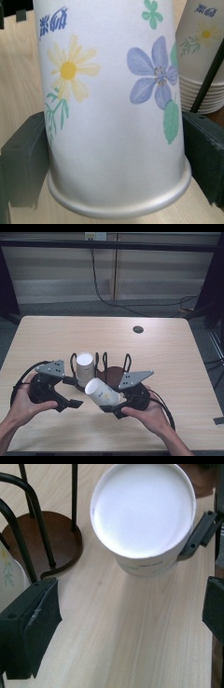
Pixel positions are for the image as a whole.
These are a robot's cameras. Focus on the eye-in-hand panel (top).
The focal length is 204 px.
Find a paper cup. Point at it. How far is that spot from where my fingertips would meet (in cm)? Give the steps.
Where the fingertips would meet: pixel (114, 123), depth ~ 11.2 cm
Paper cup: pixel (110, 93), depth ~ 5.4 cm
Ahead = object depth - fingertip depth = 5.4 - 11.2 = -5.8 cm
Right of the fingertips ~ -0.6 cm
Down from the fingertips ~ -1.1 cm
Distance = sqrt(ahead**2 + right**2 + down**2) = sqrt((-5.8)**2 + (-0.6)**2 + (-1.1)**2) = 5.9 cm
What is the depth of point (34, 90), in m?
0.274
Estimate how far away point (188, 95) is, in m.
0.194
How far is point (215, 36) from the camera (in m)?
0.148
